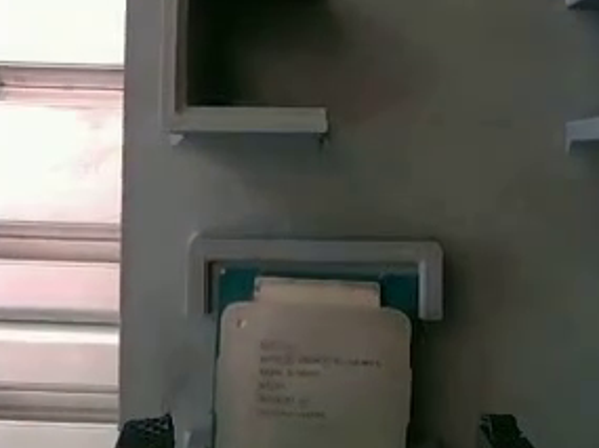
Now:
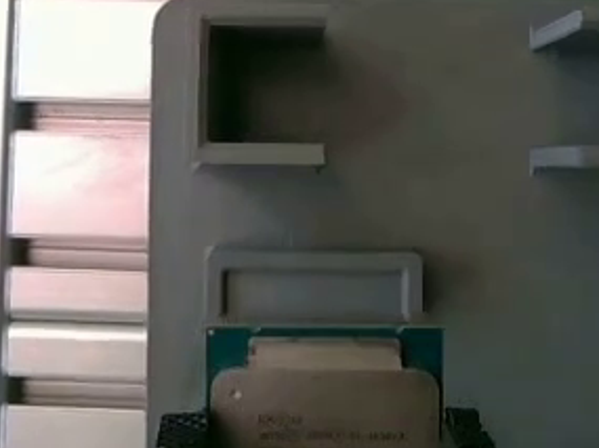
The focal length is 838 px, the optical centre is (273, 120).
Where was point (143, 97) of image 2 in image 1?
[118, 61]
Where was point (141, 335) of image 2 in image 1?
[113, 337]
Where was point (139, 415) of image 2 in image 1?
[110, 429]
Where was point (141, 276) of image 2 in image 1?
[113, 268]
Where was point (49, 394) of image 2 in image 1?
[7, 405]
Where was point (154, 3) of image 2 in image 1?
out of view
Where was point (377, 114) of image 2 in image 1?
[387, 80]
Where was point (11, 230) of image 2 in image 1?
out of view
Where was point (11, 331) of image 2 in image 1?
out of view
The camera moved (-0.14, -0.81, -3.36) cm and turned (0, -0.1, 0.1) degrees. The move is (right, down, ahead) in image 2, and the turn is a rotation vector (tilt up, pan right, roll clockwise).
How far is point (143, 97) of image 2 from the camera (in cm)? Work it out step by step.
Same point in image 1: (118, 61)
Lens distortion: small
Without the rotation = (118, 61) rotated by (0, 0.1, -0.1) degrees = (119, 61)
Disparity in y = 61 - 97 = -36 px
Pixels from centre = 61 - 120 = -59 px
Depth = (focal length × move down - pixels from centre × move ahead) / disparity = (838 × (-0.81) - (-59) × (-3.36)) / (-36) = (-678.78 - 198.24) / (-36) = -877.02 / (-36) = 24.4 cm
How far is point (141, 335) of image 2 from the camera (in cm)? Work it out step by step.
Same point in image 1: (113, 337)
Lens distortion: small
Without the rotation = (113, 337) rotated by (0, 0.1, -0.1) degrees = (115, 337)
Disparity in x = 115 - 141 = -26 px
Pixels from centre = 115 - 273 = -158 px
Depth = (focal length × move right - pixels from centre × move ahead) / disparity = (838 × (-0.14) - (-158) × (-3.36)) / (-26) = (-117.32 - 530.88) / (-26) = -648.2 / (-26) = 24.9 cm
